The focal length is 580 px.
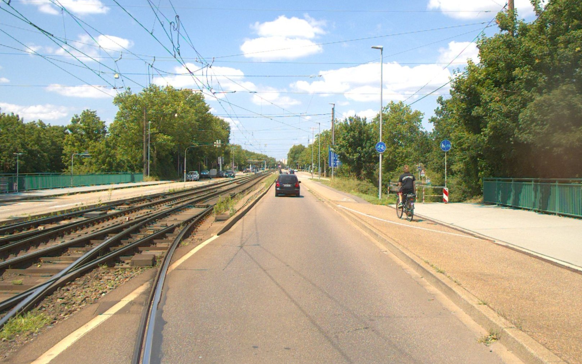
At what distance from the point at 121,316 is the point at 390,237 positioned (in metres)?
8.04

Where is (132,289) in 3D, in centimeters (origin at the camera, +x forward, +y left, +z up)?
(747, 200, -129)

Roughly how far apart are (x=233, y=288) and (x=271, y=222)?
11.3 meters

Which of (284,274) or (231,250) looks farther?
(231,250)

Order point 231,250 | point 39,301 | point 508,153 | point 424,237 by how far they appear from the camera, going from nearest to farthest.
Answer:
point 39,301
point 231,250
point 424,237
point 508,153

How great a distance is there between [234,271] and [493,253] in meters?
5.17

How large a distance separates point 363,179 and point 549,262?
39999 millimetres

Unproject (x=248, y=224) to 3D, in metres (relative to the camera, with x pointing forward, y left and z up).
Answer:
(18.30, 1.32, -1.26)

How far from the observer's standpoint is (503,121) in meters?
24.3

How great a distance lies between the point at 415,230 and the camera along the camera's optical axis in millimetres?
15396

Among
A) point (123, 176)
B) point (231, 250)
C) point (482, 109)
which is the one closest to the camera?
point (231, 250)

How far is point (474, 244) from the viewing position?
12654 millimetres

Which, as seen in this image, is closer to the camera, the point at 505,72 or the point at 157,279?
the point at 157,279

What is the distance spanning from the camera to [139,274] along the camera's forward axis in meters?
8.48

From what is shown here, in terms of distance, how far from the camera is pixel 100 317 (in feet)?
19.6

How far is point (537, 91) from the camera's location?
76.2 ft

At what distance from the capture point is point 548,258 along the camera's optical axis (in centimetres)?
1097

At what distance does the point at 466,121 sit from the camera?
29.0 m

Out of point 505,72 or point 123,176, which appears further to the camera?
point 123,176

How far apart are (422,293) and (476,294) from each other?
0.86 meters

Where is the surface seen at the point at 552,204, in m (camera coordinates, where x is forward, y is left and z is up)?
(21.53, -9.86, -0.82)

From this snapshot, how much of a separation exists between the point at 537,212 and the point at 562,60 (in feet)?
22.6

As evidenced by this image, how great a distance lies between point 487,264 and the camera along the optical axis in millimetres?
9452
